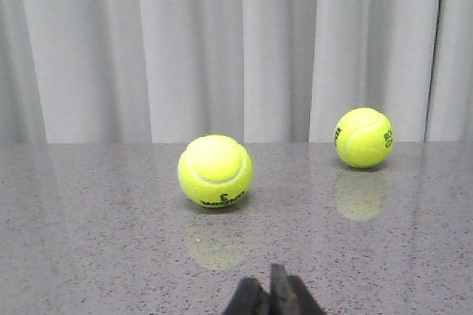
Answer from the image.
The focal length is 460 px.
**Question:** Teleop here, how wide is the ball @ (214, 163) so I can set the jaws? (Unit: centimetres)
**Answer:** That'd be about 6.6 centimetres.

